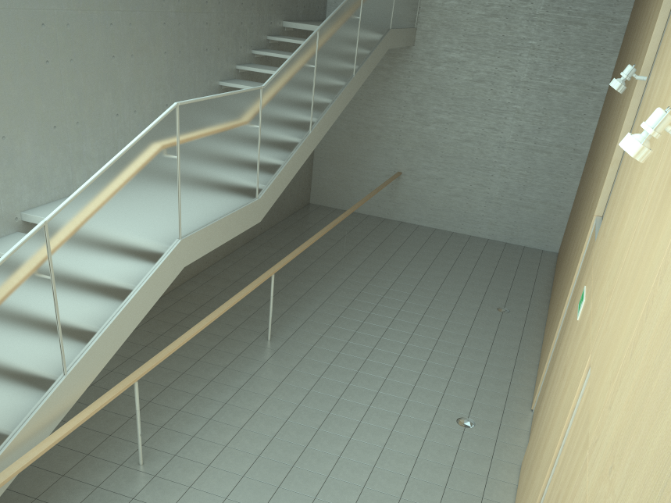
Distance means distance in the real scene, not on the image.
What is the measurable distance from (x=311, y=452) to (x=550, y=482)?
2546mm

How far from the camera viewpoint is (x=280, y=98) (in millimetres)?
7175

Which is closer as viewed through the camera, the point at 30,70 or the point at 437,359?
the point at 30,70

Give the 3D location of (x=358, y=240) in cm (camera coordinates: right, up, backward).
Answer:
(39, 16, -1164)

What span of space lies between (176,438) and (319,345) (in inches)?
96.7

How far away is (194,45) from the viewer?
8.50m

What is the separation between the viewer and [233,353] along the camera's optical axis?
7.33 m

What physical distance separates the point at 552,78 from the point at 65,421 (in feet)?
30.2

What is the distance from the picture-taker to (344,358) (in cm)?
751

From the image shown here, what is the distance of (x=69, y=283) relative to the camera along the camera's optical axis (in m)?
4.33

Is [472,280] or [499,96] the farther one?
[499,96]

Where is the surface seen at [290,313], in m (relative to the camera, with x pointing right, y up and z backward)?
(-0.57, -0.77, -8.51)

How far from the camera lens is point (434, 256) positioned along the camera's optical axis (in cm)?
1127

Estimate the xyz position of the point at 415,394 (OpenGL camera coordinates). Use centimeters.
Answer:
(85, -148, -689)

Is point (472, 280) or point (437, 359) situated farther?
point (472, 280)

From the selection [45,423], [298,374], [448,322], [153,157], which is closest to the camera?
[45,423]

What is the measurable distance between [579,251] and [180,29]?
16.2ft

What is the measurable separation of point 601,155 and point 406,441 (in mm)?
3861

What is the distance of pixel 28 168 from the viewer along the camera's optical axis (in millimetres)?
6092

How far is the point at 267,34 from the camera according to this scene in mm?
10389

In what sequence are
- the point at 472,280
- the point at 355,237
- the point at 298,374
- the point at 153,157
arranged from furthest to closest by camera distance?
the point at 355,237 → the point at 472,280 → the point at 298,374 → the point at 153,157

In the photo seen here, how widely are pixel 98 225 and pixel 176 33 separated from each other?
413 cm

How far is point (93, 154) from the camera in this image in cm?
693
